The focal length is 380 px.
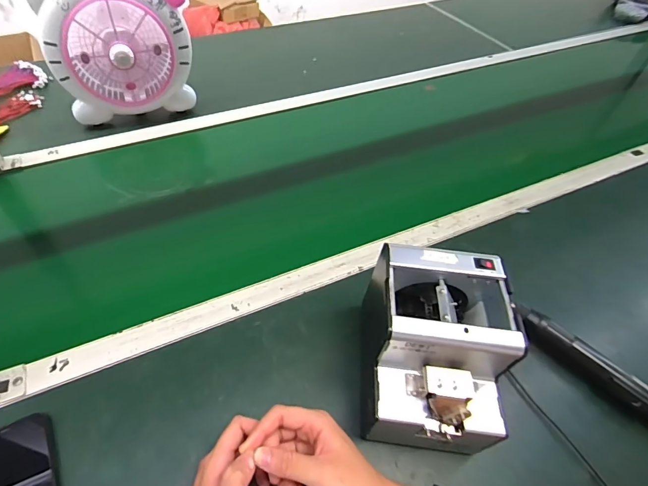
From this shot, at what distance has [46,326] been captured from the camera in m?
0.880

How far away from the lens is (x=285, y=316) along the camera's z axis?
0.522m

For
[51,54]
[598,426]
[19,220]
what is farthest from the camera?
[19,220]

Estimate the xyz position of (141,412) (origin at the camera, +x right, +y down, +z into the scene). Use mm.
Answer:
(-210, 194, 424)

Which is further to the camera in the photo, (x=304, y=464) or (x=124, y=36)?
(x=124, y=36)

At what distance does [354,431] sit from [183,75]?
709mm

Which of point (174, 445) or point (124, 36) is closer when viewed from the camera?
point (174, 445)

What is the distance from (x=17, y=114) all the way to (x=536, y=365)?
3.382 feet

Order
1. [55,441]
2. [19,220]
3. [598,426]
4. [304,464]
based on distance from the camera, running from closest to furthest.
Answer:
1. [304,464]
2. [55,441]
3. [598,426]
4. [19,220]

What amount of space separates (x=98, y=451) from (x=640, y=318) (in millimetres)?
734

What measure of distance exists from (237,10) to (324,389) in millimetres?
1949

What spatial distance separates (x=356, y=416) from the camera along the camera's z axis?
447 millimetres

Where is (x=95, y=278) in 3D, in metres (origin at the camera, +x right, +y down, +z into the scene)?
(-0.607, 0.094, 0.972)

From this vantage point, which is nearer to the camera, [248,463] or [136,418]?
[248,463]

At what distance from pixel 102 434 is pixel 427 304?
1.294ft

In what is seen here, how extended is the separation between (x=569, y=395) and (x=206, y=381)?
442 millimetres

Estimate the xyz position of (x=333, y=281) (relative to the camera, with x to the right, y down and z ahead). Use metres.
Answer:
(0.012, 0.056, 0.559)

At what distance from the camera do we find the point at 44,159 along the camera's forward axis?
26.78 inches

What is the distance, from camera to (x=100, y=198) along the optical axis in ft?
3.039

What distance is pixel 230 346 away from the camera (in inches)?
18.95

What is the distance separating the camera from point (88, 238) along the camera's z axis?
94.0cm

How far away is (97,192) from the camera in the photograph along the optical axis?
3.006 feet

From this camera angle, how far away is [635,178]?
791 mm
